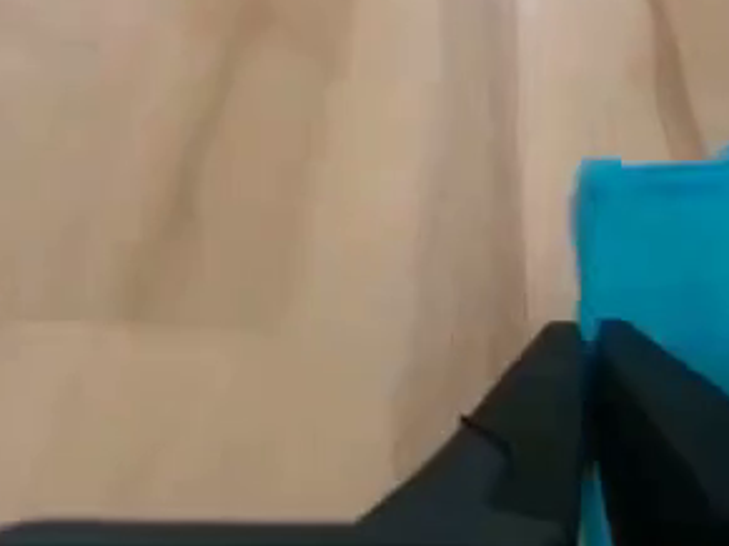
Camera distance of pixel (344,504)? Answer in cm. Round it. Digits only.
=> 14
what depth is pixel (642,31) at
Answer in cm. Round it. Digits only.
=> 23
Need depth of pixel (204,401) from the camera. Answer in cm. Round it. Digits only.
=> 15
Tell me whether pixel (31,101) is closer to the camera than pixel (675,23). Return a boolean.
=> true
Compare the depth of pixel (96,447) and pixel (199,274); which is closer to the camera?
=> pixel (96,447)
